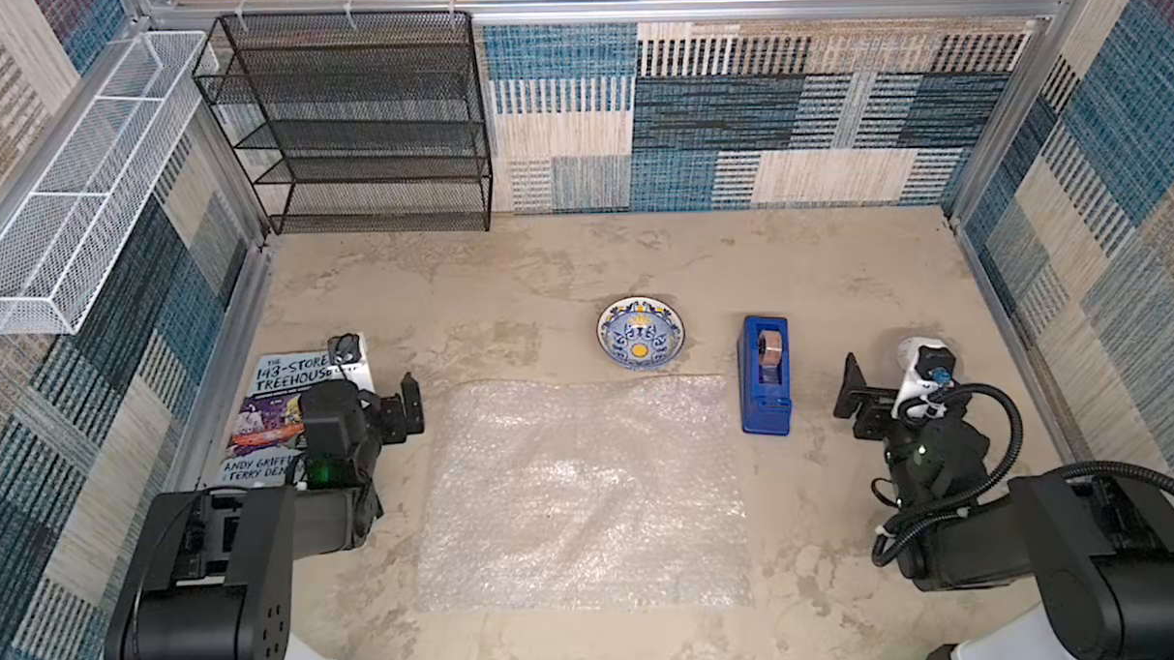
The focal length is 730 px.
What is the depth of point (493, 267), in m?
1.184
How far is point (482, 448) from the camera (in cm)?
95.7
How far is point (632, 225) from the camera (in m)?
1.234
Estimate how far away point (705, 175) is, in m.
1.223
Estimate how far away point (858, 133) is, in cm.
115.7
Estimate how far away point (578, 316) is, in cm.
111.3
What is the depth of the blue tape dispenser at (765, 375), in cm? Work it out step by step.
Endpoints: (763, 315), (767, 435)
Actual size ≈ 16.0 cm
Size in the image = √((767 - 763)² + (435 - 315)²) = 120 px
Distance from the camera = focal length × actual size / size in the image = 730 × 16.0 / 120 = 97.3 cm
